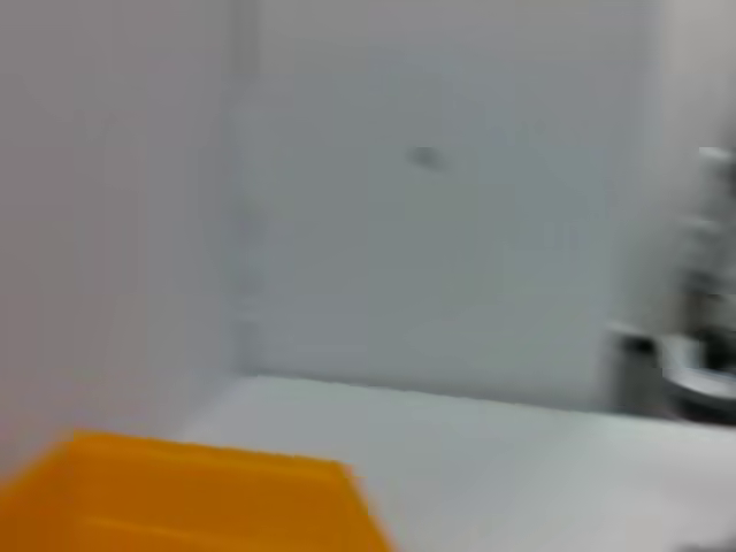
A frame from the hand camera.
Q: how far away is the spot at (x=599, y=304) from the camera in this shot
Tell me briefly.
A: Its depth is about 27.2 inches.
Q: how far away is the spot at (x=142, y=97) from the camera in this shot
Tell me briefly.
A: Its depth is about 20.2 inches.
Q: how far away is the spot at (x=162, y=475) from the camera in this shot
Tell me briefly.
A: Its depth is about 17.4 inches.
Q: how far away is the spot at (x=633, y=474) from the camera in this shot
Tell me briefly.
A: Its depth is about 24.3 inches.
Q: how far away is the spot at (x=718, y=449) from the camera in this shot
Tell me briefly.
A: Its depth is about 25.6 inches.
Q: how far away is the spot at (x=697, y=139) from the camera in this shot
Tell me briefly.
A: Its depth is about 81.6 inches.
Q: Quick one: depth of the spot at (x=539, y=375)? Tell me briefly.
A: It's roughly 28.6 inches from the lens.
Q: Give an estimate of the distance between the spot at (x=633, y=474) and the spot at (x=142, y=97). Tell me briefly.
A: Around 20.1 inches.
